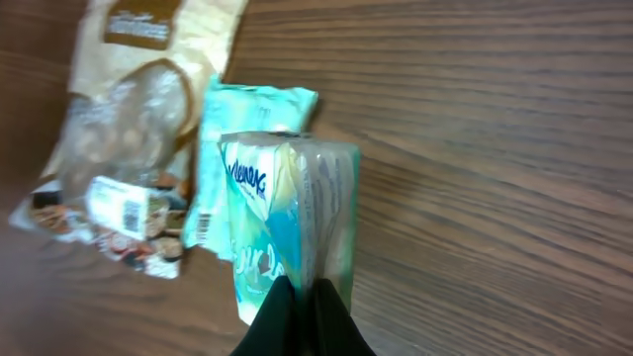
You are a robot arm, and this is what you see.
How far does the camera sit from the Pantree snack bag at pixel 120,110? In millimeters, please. Approximately 239 mm.
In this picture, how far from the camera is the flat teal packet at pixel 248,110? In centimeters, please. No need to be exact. Somewhere near 20 cm.
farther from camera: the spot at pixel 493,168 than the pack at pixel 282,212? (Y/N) Y.
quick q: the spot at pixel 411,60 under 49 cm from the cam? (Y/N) Y.
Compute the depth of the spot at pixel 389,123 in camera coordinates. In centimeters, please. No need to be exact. The depth is 20 cm.
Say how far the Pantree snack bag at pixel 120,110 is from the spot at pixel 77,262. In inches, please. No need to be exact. Somewhere around 6 in.
